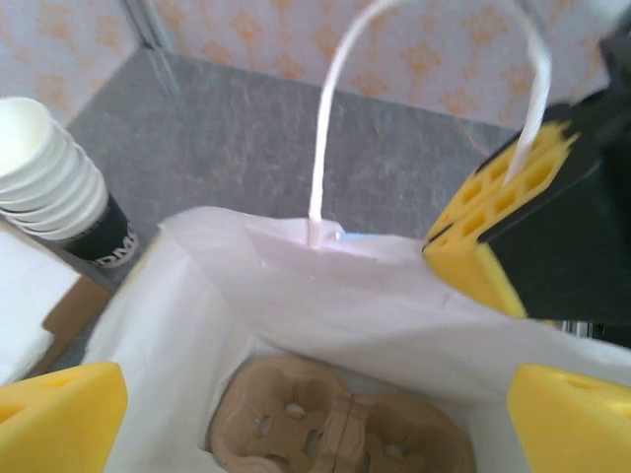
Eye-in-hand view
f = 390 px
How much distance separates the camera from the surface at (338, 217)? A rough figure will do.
48 centimeters

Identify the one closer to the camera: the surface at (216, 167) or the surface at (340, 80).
The surface at (216, 167)

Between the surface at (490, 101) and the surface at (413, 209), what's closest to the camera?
The surface at (413, 209)

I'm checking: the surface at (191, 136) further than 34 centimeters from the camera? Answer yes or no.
Yes

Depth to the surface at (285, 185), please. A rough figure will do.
50 centimeters

